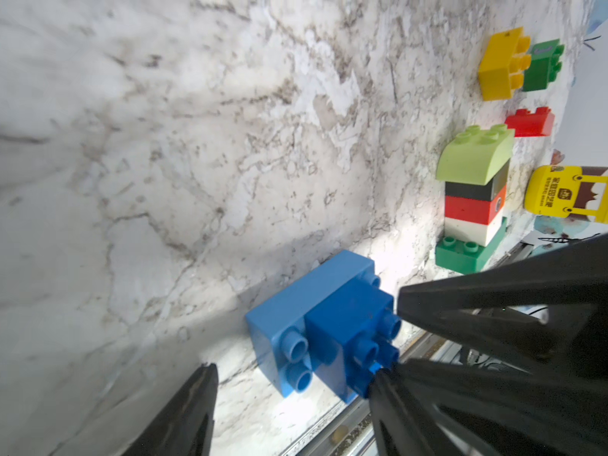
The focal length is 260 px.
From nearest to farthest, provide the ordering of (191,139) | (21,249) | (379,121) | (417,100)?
(21,249)
(191,139)
(379,121)
(417,100)

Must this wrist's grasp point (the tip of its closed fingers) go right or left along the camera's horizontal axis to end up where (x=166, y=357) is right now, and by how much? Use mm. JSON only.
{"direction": "left", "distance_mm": 43}

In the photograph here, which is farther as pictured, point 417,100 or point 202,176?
point 417,100

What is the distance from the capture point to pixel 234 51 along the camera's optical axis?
0.082 meters

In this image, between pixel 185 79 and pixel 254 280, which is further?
pixel 254 280

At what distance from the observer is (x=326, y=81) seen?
0.110 m

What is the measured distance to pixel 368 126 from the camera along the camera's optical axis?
0.441ft

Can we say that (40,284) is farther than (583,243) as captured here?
No

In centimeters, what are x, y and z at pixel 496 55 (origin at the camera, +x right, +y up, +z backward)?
(14.4, 12.2, -20.4)

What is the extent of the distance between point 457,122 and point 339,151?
0.136 metres

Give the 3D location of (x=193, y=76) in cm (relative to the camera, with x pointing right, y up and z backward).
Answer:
(-3.3, 4.2, -7.5)

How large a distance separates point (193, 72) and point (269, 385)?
0.418 ft

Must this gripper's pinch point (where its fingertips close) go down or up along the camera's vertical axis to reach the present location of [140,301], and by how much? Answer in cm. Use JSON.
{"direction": "up", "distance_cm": 3.0}

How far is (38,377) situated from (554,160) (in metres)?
0.790

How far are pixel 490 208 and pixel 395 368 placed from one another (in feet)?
0.508

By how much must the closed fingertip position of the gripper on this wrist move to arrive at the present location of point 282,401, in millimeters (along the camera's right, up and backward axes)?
(-7, -35, -41)

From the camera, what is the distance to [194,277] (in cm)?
8.8

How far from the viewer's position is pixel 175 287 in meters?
0.084

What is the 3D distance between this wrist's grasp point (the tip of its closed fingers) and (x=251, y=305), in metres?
0.030

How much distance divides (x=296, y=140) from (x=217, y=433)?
124 millimetres

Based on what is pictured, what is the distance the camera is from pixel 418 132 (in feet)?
0.550

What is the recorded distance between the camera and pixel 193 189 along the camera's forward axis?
82mm

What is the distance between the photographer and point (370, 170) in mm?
143

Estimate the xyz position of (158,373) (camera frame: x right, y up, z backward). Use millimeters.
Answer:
(-51, -48, -86)

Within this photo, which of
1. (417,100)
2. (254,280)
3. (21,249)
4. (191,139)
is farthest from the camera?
(417,100)

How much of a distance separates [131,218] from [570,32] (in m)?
0.598

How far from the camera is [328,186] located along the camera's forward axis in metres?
0.124
